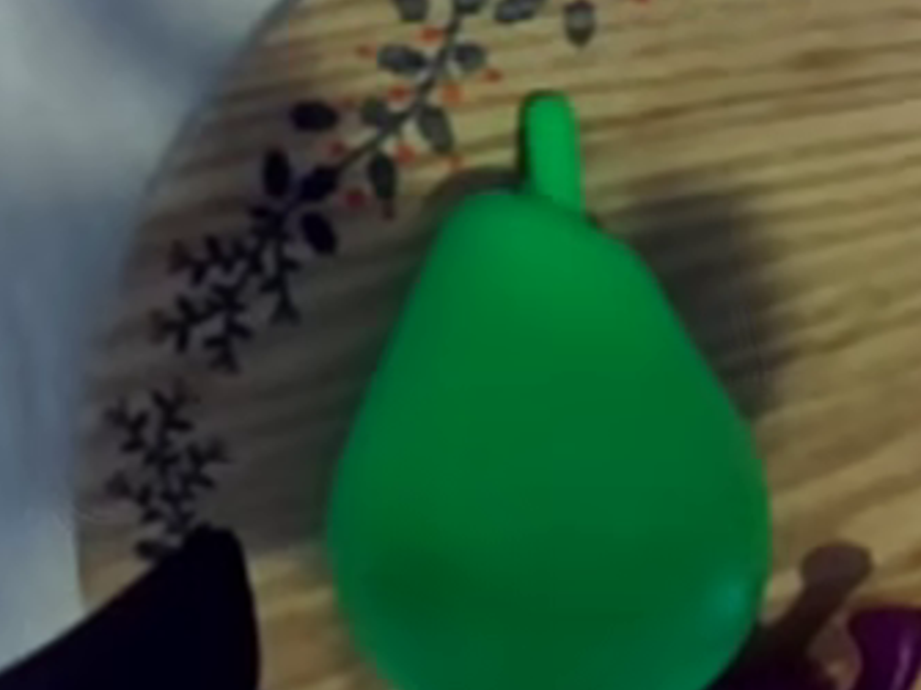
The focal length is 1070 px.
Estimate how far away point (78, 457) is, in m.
0.177
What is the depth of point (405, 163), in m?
0.172
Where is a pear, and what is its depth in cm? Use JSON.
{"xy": [548, 504], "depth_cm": 14.8}
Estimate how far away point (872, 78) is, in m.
0.183
